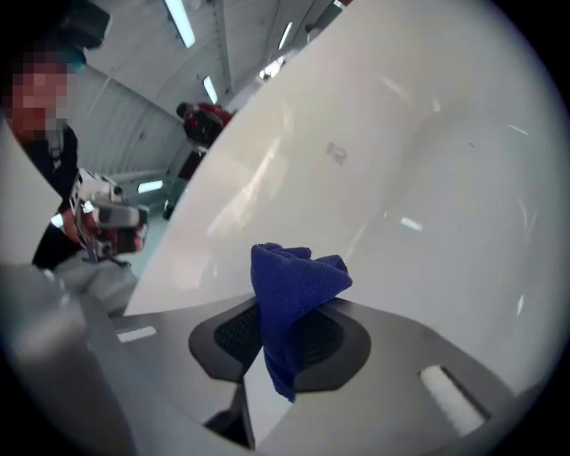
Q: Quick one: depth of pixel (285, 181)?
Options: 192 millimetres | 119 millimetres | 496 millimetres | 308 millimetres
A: 308 millimetres
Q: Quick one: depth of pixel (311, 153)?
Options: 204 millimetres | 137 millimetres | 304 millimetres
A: 304 millimetres
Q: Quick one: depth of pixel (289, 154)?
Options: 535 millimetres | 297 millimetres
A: 297 millimetres
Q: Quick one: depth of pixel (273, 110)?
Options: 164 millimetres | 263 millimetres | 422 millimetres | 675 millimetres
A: 263 millimetres
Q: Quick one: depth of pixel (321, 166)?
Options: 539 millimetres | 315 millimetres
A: 315 millimetres
